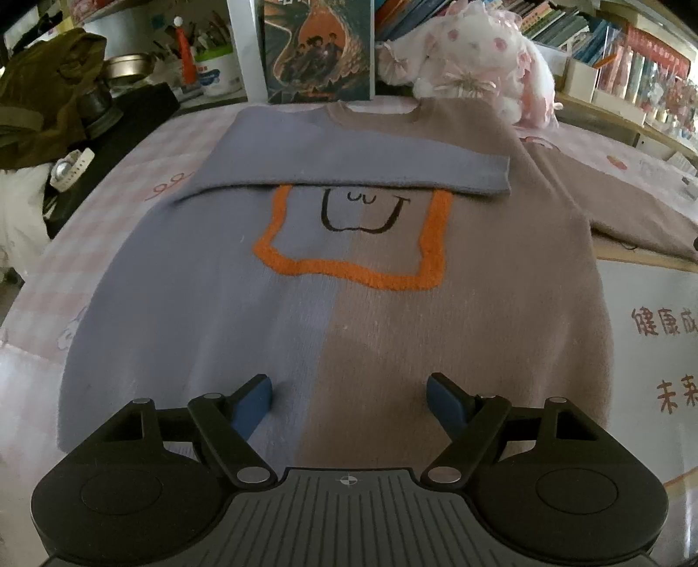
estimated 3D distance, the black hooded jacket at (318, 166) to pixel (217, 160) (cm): Not found.
pixel of the upright book: (319, 48)
pixel of the pink plush toy: (476, 61)
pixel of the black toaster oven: Not in view.
